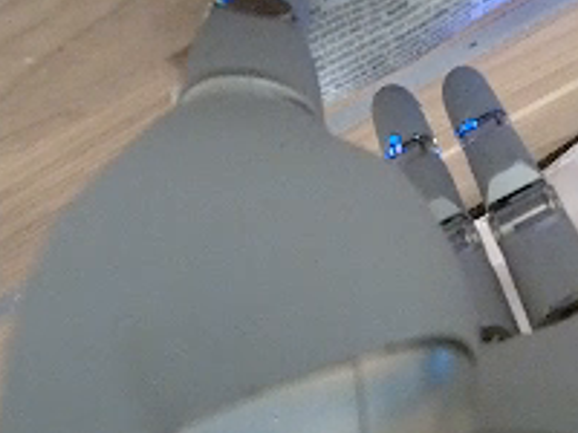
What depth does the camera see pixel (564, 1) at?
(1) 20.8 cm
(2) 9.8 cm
1
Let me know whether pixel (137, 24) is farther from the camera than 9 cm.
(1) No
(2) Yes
2
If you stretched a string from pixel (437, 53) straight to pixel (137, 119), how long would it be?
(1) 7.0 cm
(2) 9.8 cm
2
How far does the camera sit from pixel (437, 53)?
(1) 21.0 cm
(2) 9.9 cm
1
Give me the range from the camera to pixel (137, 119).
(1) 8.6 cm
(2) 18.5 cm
2
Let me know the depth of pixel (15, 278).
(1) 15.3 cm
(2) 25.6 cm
2
